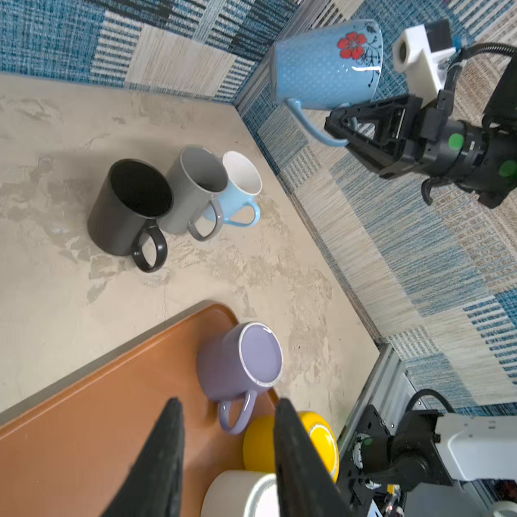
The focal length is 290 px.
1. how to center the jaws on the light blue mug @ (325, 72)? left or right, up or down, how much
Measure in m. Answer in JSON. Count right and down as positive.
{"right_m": 0.093, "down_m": -0.107}
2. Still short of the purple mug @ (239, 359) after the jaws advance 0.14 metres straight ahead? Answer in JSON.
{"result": true}
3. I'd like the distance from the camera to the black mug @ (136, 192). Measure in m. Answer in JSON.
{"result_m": 0.403}
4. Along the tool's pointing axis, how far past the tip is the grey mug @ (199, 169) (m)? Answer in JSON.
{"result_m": 0.390}
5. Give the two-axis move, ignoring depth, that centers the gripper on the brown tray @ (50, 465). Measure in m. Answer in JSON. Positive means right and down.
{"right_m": -0.170, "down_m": 0.197}
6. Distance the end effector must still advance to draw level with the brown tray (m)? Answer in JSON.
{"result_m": 0.095}
